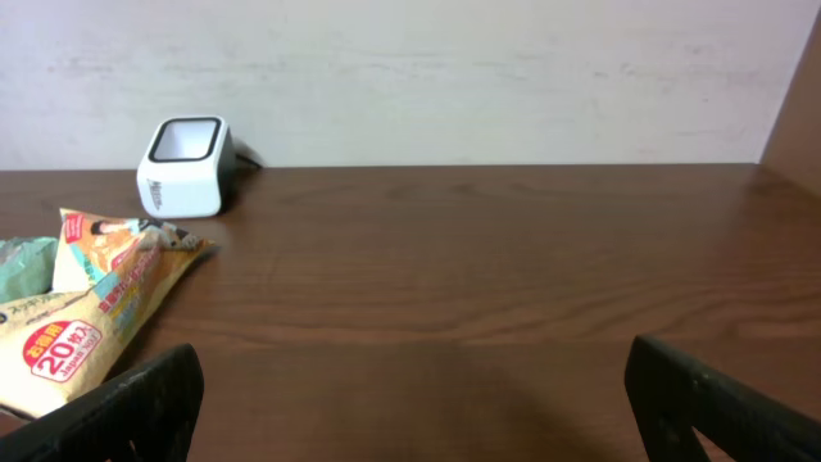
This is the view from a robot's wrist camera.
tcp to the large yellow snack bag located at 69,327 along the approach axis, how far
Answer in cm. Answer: about 14.0 centimeters
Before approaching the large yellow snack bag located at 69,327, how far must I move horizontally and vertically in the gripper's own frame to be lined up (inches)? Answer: left by 8.5 inches, down by 3.8 inches
